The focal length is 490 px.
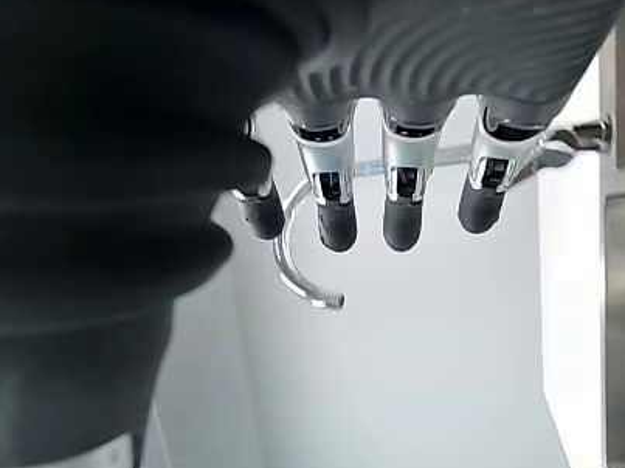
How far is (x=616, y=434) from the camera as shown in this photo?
0.605 m

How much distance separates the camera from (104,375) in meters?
0.052

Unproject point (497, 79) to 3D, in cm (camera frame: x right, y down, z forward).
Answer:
(3.5, -2.9, 9.6)

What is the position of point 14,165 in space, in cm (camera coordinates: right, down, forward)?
(-2.5, -0.5, 4.5)

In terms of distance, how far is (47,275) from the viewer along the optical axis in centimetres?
4.7

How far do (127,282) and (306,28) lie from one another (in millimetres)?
34

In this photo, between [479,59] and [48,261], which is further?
[479,59]

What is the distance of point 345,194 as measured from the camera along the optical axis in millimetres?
169

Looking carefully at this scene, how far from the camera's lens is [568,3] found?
76 mm

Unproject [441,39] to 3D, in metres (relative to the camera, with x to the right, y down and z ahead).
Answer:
(0.021, -0.032, 0.084)

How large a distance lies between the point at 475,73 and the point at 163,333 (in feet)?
0.240

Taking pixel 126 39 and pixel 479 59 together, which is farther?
pixel 479 59

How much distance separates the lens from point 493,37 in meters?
0.085

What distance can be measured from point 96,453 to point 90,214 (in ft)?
0.087

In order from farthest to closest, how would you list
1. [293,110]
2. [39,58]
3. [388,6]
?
[293,110] > [388,6] > [39,58]

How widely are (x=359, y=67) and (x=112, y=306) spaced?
60mm

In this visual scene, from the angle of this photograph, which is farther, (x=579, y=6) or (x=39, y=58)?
(x=579, y=6)

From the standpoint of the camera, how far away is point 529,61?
8.9cm

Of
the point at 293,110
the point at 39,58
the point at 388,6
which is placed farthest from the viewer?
the point at 293,110

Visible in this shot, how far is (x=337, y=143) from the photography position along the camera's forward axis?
0.463ft

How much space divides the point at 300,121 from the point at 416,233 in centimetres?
9.1

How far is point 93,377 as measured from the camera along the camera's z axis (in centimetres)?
5.1
